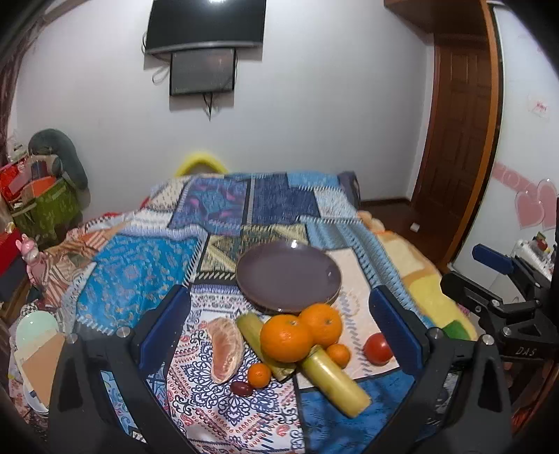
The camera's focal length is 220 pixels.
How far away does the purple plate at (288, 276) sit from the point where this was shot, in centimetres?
Looks like 39.9 centimetres.
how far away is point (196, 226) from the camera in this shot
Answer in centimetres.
Point (196, 226) sits about 46.7 centimetres away.
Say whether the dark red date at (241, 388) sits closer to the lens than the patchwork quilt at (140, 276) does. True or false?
True.
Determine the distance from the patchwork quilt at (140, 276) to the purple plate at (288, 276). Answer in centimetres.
Just about 27.9 centimetres.
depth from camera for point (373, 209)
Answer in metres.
Close to 1.980 metres.
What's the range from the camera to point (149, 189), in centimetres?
That's 127.7 centimetres.
